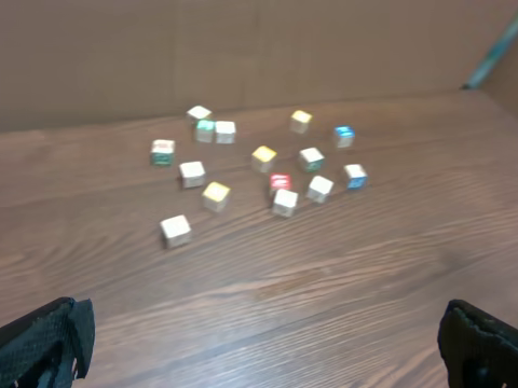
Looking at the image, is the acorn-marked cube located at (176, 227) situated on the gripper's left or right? Left
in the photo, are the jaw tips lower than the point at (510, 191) Yes
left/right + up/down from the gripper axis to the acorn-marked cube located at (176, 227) Left: 0.105 meters; down: 0.183 meters
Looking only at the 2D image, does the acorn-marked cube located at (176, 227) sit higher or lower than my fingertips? Higher
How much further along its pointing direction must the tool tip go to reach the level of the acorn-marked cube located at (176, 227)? Around 0.345 meters
